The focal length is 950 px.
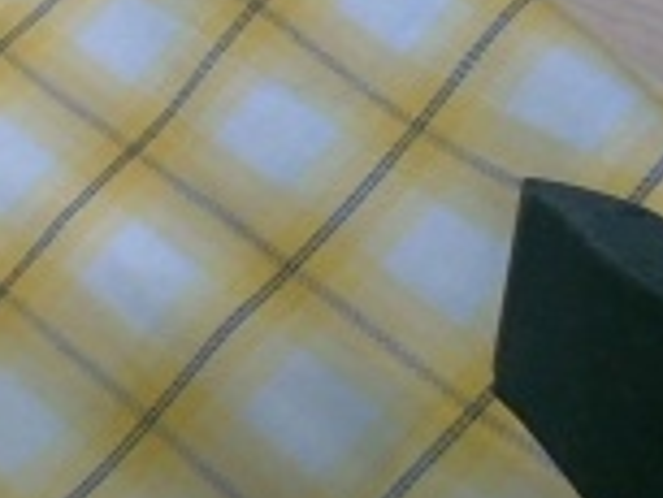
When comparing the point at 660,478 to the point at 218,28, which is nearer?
the point at 660,478

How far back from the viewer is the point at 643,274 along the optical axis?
84 millimetres

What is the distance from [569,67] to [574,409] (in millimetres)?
72

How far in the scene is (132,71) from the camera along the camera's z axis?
14.5 cm

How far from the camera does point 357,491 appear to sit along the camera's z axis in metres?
0.132

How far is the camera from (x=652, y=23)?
0.190m

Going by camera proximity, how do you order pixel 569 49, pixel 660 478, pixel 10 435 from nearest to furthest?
pixel 660 478 < pixel 10 435 < pixel 569 49

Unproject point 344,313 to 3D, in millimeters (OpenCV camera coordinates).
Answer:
(1, 9, 136)

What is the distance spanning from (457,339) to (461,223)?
1.7 cm

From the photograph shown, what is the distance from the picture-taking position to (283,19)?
5.75 inches

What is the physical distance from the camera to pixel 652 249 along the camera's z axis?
8.9 cm

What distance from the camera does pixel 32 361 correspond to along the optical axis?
131 mm

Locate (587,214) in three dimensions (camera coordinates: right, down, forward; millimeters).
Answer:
(22, -3, 94)

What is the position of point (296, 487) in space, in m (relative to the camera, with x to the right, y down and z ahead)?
(-0.005, 0.032, 0.131)

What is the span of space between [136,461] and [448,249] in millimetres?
53

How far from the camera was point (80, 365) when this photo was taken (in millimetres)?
132

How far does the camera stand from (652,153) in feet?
0.483

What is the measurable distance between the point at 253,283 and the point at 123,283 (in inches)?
0.74

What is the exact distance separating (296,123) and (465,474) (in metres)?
0.054

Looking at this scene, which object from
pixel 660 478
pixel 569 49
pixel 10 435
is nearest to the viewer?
pixel 660 478

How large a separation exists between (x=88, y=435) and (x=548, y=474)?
0.061m

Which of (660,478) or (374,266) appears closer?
(660,478)
